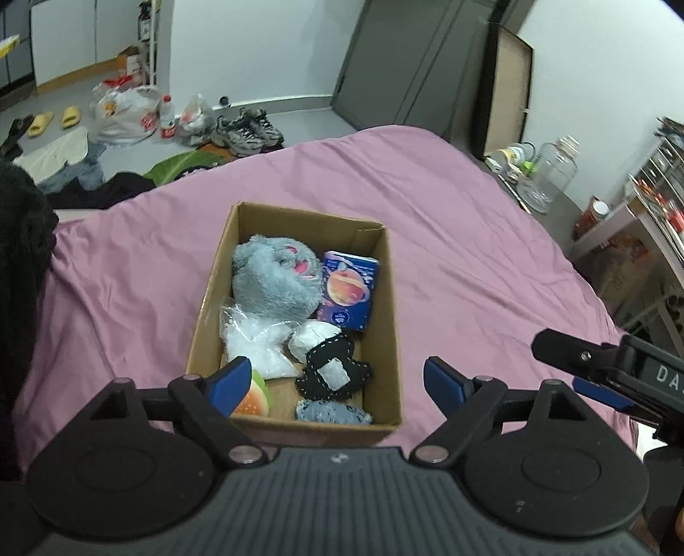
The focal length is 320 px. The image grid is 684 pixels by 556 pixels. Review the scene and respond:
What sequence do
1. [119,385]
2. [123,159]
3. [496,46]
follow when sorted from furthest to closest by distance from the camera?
[123,159]
[496,46]
[119,385]

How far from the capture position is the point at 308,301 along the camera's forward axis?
278mm

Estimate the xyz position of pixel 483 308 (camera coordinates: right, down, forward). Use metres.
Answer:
(0.193, 0.029, 0.396)

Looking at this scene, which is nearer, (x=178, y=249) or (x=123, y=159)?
(x=178, y=249)

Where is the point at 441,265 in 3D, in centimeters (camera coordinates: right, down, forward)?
(13.8, -2.9, 41.4)

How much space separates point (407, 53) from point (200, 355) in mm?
1417

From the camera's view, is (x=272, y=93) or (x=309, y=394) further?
(x=272, y=93)

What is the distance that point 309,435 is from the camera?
0.647ft

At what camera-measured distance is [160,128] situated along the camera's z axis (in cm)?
100.5

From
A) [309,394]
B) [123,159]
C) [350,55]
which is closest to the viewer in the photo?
[309,394]

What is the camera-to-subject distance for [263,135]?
1.106m

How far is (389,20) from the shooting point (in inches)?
41.22

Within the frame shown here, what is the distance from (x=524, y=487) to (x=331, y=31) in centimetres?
164.8

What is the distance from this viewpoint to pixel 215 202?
0.386m

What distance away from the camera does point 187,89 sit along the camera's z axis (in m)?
0.995

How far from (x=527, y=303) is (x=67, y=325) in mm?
612

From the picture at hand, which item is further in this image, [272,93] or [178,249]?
[272,93]

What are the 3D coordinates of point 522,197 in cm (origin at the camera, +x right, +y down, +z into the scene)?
(46.9, -22.8, 69.8)

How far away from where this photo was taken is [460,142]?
2.448 ft

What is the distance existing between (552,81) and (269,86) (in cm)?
118.4

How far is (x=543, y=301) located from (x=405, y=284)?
268mm

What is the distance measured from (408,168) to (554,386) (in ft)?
1.714

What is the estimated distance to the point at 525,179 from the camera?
2.286ft
